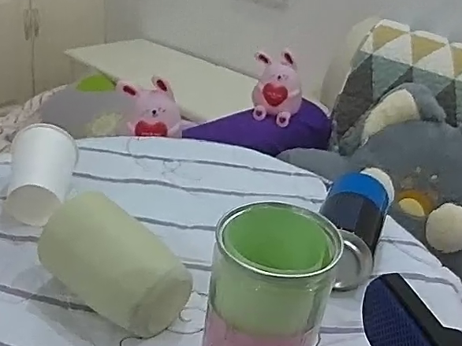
Prompt: Sliding the pale green cup seen at (113, 262) straight sideways in the image until it meets the white cup seen at (36, 171), which direction would it travel: left or right?
Response: left

Prompt: If the image is read out row by row starting from the top, is the pale green cup seen at (113, 262) reached before the white cup seen at (36, 171)?
Response: no

Prompt: Someone told to hand over the right one of the white cup seen at (36, 171) and the pale green cup seen at (113, 262), as seen in this photo, gives the white cup seen at (36, 171). Was that wrong?
Response: yes

